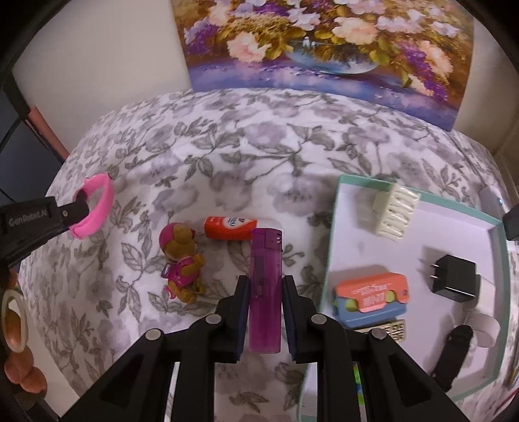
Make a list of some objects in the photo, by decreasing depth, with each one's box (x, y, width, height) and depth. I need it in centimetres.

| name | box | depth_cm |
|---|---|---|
| red glue stick | [204, 216, 77, 25] | 18.8 |
| toy dog figurine | [159, 223, 47, 81] | 17.6 |
| cream plastic part | [373, 183, 47, 58] | 14.7 |
| orange and blue toy | [333, 272, 77, 57] | 13.9 |

